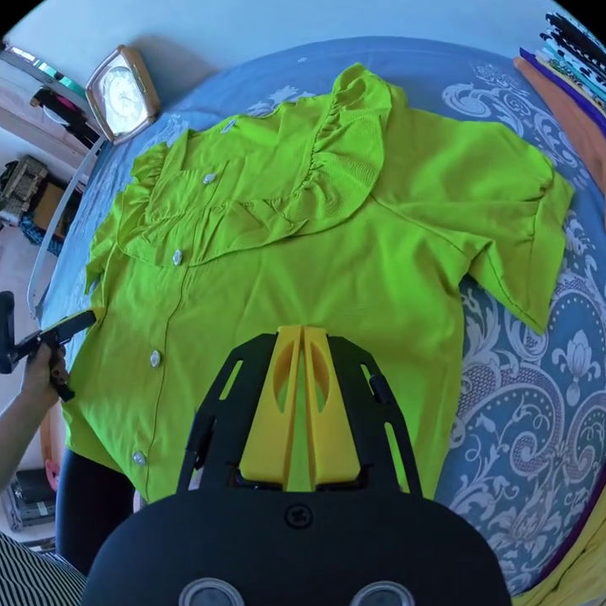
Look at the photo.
The camera depth at the spot at pixel (274, 217) is 369 millimetres.
A string stretched from the spot at pixel (274, 217) to the spot at pixel (161, 169) would measure 498 millimetres.
The depth of the spot at pixel (119, 169) is 868 millimetres.
The distance from the camera to the spot at pixel (283, 146) is 421 millimetres.
The depth of the spot at pixel (161, 169) is 575 millimetres.
In camera coordinates, the spot at pixel (261, 265) has a depth of 352 millimetres.
The depth of the spot at pixel (159, 189) is 544 millimetres.
